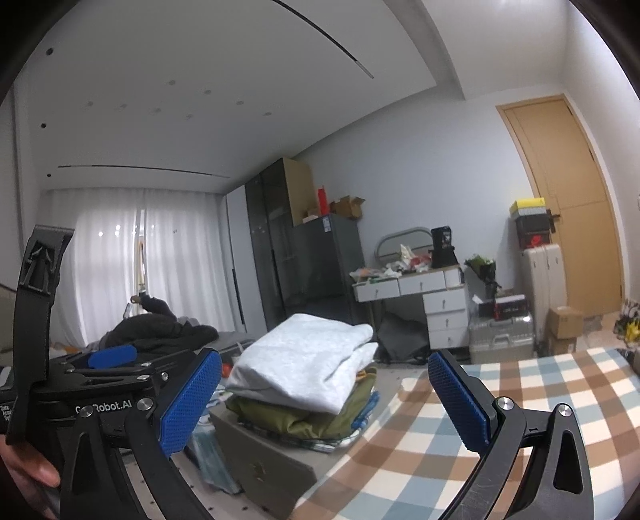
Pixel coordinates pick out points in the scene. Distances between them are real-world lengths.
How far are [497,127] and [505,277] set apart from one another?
1.453m

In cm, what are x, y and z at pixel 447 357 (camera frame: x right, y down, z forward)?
(6.2, 4.1, 11.0)

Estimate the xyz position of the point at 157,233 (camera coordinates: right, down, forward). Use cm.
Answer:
(-212.5, -54.9, 255.9)

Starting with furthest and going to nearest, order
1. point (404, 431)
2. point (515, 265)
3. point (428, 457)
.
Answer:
point (515, 265) → point (404, 431) → point (428, 457)

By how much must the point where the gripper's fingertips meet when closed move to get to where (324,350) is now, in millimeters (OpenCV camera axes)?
(-3, 91, 291)

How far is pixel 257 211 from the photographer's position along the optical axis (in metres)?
2.906

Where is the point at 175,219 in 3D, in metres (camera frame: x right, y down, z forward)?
(-2.004, -0.771, 2.789)

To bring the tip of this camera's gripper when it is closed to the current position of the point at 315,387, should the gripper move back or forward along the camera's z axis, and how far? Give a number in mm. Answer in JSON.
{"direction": "forward", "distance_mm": 210}

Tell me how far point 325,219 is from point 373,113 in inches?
58.26

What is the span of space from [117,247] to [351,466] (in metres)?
3.147

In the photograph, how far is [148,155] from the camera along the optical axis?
1895 millimetres

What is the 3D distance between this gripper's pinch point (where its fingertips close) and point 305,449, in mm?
345

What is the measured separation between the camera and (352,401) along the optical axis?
390 mm

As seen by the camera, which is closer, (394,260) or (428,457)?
(428,457)

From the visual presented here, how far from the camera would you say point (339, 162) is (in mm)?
2713

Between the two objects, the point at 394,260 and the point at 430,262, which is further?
the point at 394,260

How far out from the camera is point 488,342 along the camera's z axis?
51.93 inches

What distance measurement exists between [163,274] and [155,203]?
0.983 m

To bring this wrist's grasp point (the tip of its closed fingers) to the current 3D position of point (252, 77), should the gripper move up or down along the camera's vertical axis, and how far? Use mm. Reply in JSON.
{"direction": "up", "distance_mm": 1634}

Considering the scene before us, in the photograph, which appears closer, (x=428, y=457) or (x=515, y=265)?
(x=428, y=457)

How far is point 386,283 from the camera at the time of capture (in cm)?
196.7

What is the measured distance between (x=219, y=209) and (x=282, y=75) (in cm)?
231.8

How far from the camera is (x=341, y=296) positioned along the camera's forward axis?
220.1cm

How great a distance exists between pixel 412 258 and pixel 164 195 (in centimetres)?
315.0

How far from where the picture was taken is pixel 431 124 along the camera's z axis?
201.1cm

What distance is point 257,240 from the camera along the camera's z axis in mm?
2917

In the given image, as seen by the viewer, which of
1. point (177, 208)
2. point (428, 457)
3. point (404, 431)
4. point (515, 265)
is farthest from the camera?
point (177, 208)
